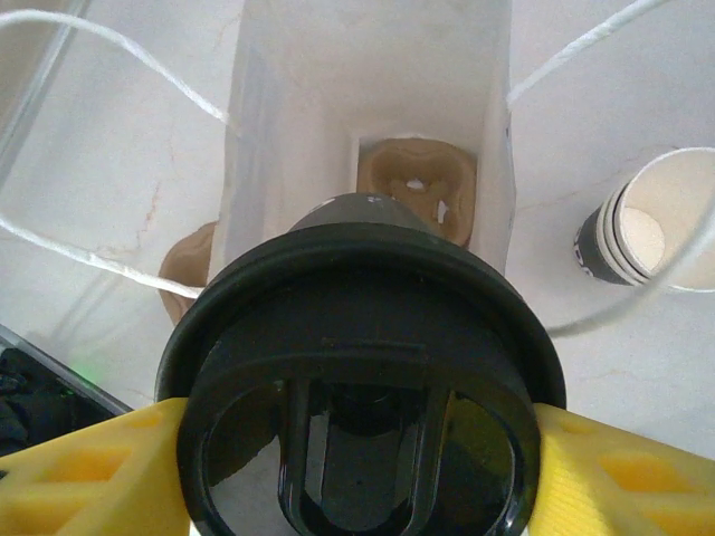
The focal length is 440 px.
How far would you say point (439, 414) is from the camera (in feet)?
0.235

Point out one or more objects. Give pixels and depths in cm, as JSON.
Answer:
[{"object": "brown cup carrier", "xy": [416, 184], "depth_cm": 43.4}, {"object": "white paper bag", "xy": [279, 134], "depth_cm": 23.6}, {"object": "takeout coffee", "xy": [358, 380], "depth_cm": 6.8}]

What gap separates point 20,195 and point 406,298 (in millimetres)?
613

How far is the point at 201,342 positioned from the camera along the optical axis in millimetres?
87

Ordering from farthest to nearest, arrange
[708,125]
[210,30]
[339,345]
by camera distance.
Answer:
[210,30]
[708,125]
[339,345]

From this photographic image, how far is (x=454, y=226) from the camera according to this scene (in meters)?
0.390

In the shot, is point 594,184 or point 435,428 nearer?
point 435,428

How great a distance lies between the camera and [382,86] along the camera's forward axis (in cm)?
29.3

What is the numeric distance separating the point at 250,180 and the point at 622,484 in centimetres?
18.1

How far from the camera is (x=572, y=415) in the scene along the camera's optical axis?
0.275 ft

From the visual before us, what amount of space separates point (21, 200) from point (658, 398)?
709 millimetres

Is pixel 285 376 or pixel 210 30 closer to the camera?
pixel 285 376

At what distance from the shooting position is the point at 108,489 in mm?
61

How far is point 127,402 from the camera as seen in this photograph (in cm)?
47.4

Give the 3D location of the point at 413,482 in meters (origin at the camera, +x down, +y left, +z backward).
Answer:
(0.038, -0.010, -0.078)

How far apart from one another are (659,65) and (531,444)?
1.537ft

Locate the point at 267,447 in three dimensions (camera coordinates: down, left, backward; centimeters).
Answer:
(3.2, 1.5, -7.7)

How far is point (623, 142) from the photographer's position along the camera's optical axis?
1.325 feet
